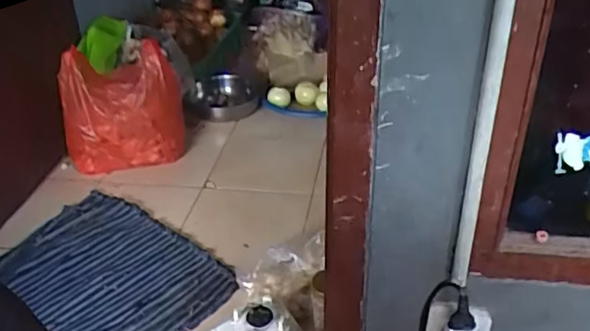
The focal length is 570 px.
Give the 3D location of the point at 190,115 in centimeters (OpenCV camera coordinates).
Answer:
(-28.9, -14.0, 158.2)

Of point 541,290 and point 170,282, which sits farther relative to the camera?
point 170,282

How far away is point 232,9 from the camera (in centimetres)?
201.5

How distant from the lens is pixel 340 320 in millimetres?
771

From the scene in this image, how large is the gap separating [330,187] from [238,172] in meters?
0.817

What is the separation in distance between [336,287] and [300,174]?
0.668 metres

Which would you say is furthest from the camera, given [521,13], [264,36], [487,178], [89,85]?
[264,36]

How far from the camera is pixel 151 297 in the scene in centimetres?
113.9

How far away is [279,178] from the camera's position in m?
1.405

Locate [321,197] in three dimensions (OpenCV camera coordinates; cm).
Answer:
(6.3, 7.6, 137.4)

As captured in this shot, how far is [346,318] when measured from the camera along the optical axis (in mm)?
761

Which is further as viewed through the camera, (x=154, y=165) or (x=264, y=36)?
(x=264, y=36)

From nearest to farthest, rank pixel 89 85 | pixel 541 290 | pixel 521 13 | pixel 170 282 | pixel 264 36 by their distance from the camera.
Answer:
pixel 521 13
pixel 541 290
pixel 170 282
pixel 89 85
pixel 264 36

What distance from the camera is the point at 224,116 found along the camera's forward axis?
1588mm

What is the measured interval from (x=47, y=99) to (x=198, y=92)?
43.2 cm

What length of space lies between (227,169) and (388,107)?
3.015 ft

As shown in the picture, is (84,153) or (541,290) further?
(84,153)

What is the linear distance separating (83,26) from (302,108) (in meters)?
0.624

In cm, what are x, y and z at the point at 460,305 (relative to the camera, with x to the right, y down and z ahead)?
(19.7, 16.7, 68.1)

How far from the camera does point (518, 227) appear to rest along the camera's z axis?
0.680 metres

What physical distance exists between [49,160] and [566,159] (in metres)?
1.115

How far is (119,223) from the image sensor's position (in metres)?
1.311

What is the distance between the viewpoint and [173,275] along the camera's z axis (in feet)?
3.894
